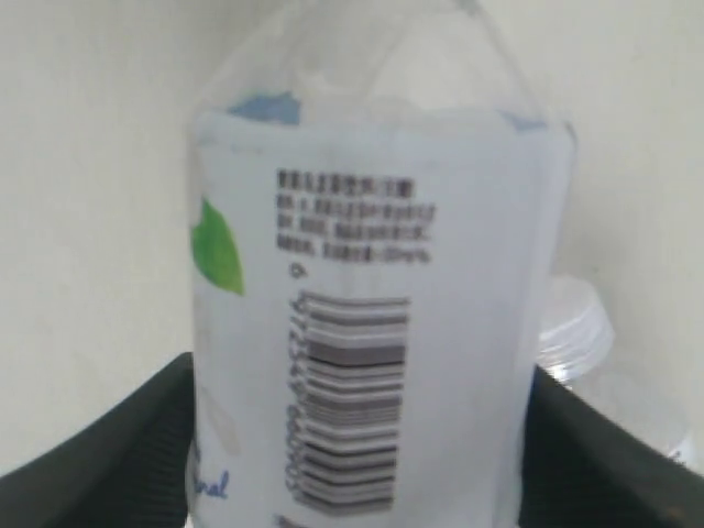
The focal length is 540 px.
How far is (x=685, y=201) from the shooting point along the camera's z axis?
0.801 feet

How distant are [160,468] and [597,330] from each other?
5.84 inches

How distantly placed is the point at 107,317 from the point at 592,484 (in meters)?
0.151

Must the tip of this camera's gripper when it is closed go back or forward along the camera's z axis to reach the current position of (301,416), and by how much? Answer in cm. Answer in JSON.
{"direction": "back", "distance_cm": 5.0}

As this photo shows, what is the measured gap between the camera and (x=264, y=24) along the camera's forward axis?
0.551 ft

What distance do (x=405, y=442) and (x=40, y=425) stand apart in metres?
0.153

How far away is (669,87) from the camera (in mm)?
226

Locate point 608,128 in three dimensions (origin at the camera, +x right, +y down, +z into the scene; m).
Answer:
(0.105, -0.046, 0.221)

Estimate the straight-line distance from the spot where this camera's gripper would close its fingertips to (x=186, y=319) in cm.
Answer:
8.5

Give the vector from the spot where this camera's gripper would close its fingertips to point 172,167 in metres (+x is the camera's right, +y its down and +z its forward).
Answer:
(-0.057, -0.057, 0.050)

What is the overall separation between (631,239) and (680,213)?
0.028 metres

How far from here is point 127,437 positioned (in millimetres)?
74

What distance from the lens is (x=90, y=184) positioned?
16.4 cm

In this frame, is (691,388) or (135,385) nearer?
(135,385)

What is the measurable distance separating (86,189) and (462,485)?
140mm

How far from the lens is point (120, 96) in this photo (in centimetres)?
16.0

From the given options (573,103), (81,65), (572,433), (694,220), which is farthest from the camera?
(694,220)

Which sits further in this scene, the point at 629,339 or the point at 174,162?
the point at 629,339

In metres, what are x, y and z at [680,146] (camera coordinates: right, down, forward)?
(0.142, -0.041, 0.236)

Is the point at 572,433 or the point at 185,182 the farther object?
the point at 185,182

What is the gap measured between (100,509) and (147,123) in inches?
4.86

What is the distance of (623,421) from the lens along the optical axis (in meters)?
0.183

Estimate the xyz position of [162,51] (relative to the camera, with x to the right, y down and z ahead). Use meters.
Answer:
(-0.055, -0.056, 0.160)

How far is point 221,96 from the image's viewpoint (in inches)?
6.51

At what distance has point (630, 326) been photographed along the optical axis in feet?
0.818

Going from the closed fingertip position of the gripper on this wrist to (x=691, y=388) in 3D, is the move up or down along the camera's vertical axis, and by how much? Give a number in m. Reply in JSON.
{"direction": "down", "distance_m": 0.039}

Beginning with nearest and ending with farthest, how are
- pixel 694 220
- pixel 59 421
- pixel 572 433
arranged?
pixel 572 433 → pixel 59 421 → pixel 694 220
